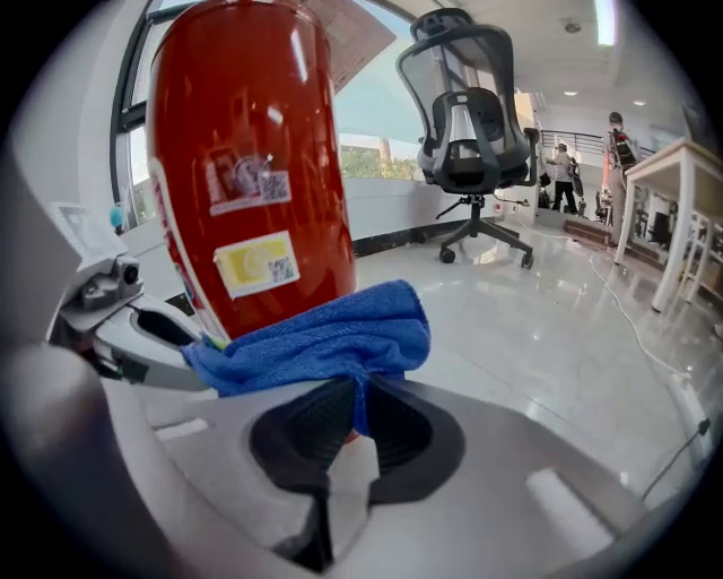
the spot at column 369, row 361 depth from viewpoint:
4 in
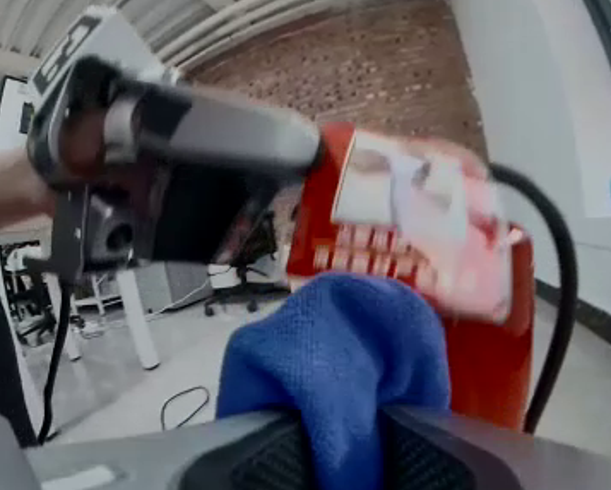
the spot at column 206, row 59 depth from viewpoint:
99 in
